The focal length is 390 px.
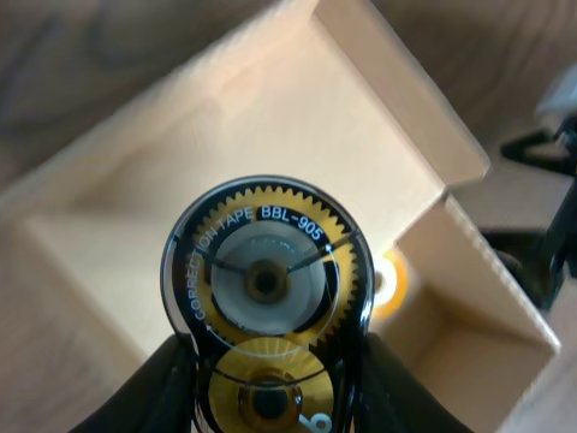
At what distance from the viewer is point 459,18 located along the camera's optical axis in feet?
1.245

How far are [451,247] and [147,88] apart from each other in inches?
9.91

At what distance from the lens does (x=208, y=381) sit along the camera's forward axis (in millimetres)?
85

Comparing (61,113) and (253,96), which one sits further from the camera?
(61,113)

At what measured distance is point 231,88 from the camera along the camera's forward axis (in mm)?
211

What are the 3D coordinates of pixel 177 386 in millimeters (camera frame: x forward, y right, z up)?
(76, -22, -34)

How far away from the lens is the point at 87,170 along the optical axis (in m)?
0.173

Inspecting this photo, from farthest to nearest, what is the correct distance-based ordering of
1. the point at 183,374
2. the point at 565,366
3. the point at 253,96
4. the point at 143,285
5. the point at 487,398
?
the point at 565,366 → the point at 487,398 → the point at 253,96 → the point at 143,285 → the point at 183,374

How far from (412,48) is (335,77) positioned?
175mm

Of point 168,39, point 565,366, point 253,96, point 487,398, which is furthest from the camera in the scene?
point 565,366

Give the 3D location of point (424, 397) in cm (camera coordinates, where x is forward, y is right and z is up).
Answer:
(6.5, 2.3, -3.0)

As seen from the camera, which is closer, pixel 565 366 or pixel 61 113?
pixel 61 113

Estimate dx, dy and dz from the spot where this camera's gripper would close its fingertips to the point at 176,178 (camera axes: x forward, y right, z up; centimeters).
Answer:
(10.4, -5.3, 5.3)

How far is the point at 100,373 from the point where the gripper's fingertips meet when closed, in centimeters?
23.3

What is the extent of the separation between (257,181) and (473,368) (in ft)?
0.926

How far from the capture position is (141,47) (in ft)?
0.964

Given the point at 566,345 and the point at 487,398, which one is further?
the point at 566,345

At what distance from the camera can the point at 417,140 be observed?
23.5 cm

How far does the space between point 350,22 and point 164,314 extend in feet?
0.597

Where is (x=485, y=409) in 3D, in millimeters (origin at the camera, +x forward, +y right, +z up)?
(265, 131, -129)

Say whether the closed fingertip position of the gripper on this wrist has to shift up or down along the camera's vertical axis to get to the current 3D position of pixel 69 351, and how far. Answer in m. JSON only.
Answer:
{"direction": "down", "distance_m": 0.062}

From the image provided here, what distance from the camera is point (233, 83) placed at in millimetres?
212

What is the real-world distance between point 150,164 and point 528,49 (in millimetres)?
398

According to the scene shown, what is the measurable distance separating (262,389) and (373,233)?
0.157 metres

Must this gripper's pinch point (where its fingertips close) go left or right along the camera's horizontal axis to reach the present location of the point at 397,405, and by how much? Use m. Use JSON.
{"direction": "right", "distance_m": 0.023}

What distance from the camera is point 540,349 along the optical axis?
272 mm

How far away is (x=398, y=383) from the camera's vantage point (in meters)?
0.070
